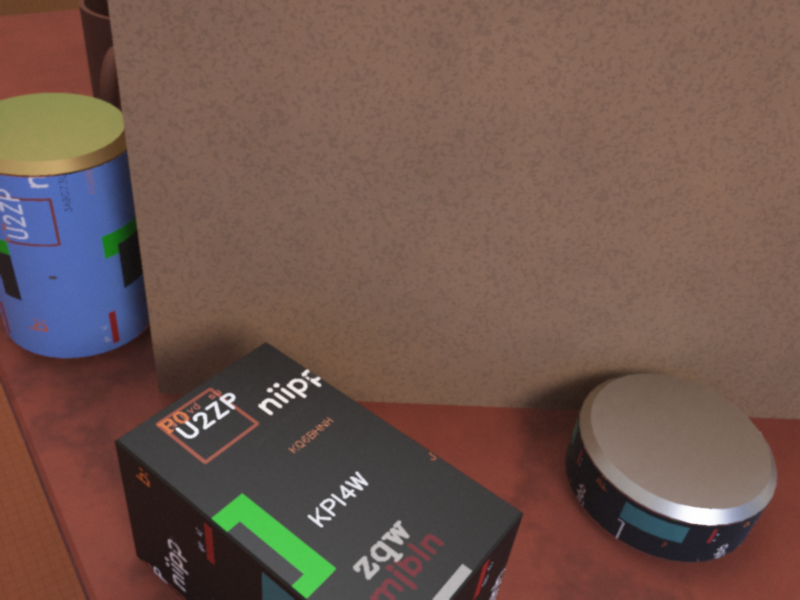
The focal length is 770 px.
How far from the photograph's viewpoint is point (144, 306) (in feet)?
1.28

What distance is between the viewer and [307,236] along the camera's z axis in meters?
0.32

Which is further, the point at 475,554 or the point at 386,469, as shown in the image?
the point at 386,469

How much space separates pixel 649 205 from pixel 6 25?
24.90 inches

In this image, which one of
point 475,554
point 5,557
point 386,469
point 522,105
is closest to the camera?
point 475,554

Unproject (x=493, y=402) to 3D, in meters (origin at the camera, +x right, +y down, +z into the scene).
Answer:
(0.047, 0.051, 0.383)

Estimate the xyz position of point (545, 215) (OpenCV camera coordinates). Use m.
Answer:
(0.060, -0.035, 0.315)

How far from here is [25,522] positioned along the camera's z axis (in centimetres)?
118.6

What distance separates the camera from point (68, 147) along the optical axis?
32.5 centimetres

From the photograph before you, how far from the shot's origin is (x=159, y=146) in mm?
289

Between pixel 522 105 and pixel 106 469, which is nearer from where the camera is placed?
pixel 522 105

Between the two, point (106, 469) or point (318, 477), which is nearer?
point (318, 477)

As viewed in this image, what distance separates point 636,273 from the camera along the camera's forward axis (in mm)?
336

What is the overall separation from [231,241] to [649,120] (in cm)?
17.1

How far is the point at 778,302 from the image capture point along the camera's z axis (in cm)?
35.0

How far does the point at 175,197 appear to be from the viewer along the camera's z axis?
303 millimetres

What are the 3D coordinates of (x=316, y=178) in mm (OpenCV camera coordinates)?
(-33, -47, 300)

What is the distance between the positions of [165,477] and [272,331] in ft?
0.36

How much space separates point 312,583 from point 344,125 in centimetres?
16.0

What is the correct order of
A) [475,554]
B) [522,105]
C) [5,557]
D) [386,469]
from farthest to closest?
1. [5,557]
2. [522,105]
3. [386,469]
4. [475,554]

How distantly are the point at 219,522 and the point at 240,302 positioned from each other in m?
0.12

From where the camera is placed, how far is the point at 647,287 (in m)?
0.34
